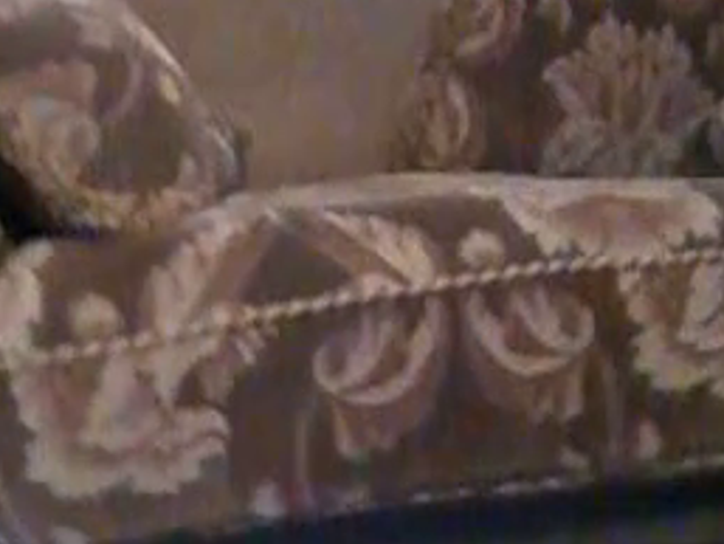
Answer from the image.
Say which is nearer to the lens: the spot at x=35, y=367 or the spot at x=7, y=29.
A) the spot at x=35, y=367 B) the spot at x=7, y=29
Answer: A)
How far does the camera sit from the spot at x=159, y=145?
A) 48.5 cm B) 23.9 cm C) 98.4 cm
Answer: C)
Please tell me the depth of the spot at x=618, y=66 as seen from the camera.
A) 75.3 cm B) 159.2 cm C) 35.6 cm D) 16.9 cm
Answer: B)
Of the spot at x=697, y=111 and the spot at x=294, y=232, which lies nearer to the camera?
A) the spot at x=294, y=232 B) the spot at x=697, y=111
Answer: A)
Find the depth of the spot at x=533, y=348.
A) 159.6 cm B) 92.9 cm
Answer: B)
